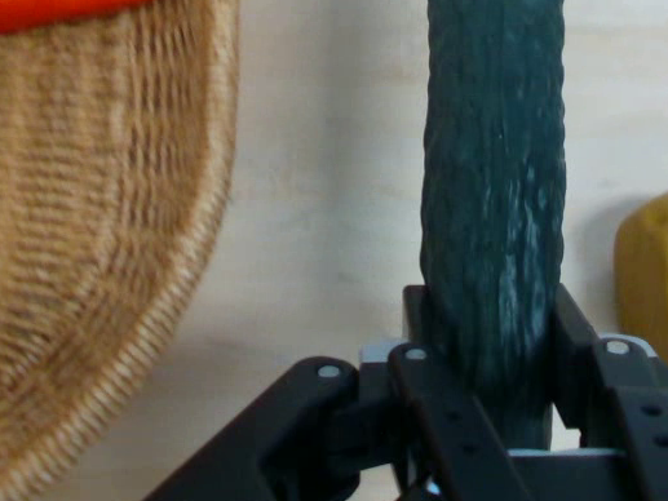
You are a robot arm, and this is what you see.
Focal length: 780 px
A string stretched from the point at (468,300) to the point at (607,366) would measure thirty-six millimetres.
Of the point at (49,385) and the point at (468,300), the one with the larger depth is the point at (49,385).
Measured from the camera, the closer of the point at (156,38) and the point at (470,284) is the point at (470,284).
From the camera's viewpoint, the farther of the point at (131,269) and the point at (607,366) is the point at (131,269).
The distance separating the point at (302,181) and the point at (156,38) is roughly seventy-six millimetres.
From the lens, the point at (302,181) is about two hundred ninety-six millimetres away.
